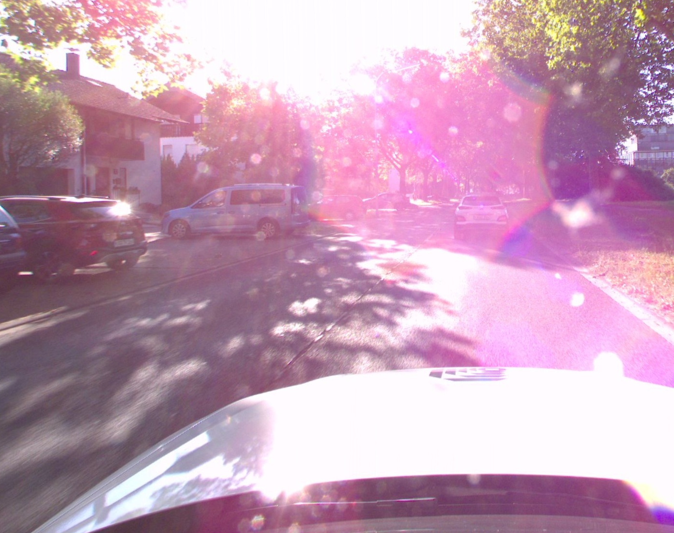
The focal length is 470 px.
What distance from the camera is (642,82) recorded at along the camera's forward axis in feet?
57.8

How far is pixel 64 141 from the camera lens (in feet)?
68.1

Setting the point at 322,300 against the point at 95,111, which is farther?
the point at 95,111

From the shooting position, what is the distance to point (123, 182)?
2948cm

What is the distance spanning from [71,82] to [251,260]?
22.6 m

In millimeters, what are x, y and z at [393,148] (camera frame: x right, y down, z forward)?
(6303, -12728, 50823)

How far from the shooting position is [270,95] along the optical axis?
17360 millimetres

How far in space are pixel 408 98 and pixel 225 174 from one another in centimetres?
1628

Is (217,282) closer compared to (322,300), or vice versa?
(322,300)

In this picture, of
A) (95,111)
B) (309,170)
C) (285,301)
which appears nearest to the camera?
(285,301)

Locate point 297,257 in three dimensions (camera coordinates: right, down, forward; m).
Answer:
(-0.83, -0.25, 12.18)

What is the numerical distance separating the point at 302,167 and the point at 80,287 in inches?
1244

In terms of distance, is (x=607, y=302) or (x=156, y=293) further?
(x=156, y=293)

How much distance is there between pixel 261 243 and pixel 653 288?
11.7 m

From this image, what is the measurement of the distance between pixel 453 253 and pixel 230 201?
8489 millimetres

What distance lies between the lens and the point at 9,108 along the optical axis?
17.6 m

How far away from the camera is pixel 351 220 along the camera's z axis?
2640cm

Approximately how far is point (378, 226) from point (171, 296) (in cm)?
1489

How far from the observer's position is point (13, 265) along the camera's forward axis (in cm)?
849

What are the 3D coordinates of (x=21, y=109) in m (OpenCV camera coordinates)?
(-9.82, -5.20, 17.81)

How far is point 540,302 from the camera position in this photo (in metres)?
6.18

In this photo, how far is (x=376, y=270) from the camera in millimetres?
9703

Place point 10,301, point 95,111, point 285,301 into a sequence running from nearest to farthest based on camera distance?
point 285,301
point 10,301
point 95,111
